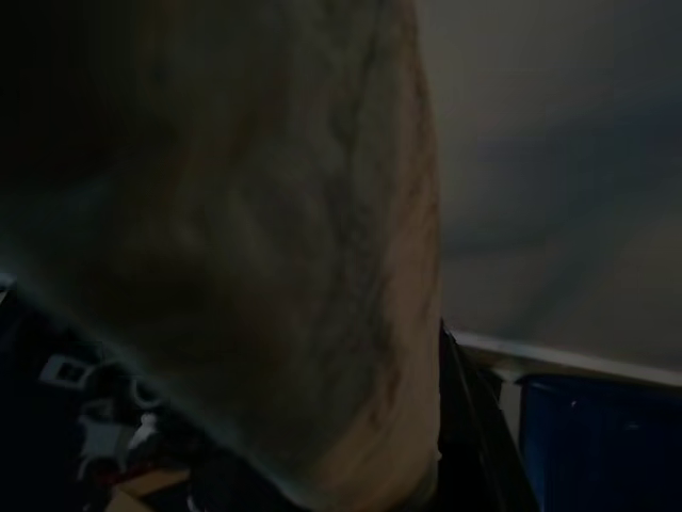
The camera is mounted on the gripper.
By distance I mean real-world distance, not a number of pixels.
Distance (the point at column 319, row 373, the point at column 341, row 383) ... 0.004 metres
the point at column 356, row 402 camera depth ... 0.068 metres
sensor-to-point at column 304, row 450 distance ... 0.066 metres
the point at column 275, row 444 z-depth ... 0.068 metres
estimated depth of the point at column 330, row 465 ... 0.066 metres
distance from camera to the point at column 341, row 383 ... 0.069 metres
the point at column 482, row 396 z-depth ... 0.074 metres
